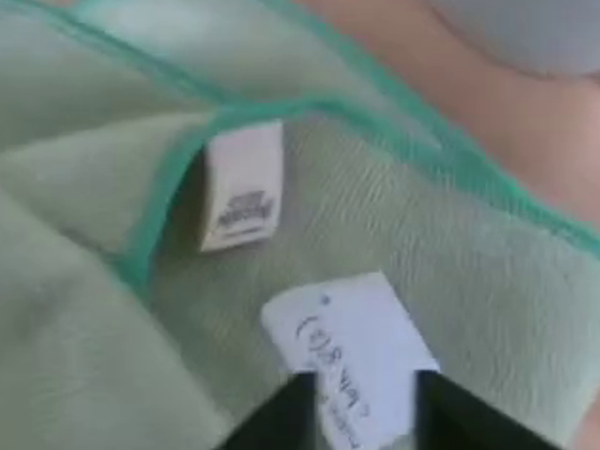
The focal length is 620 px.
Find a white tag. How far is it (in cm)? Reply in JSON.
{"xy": [349, 359], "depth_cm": 18.1}
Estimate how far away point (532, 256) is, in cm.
19.0
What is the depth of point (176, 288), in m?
0.18
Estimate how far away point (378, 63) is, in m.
0.19
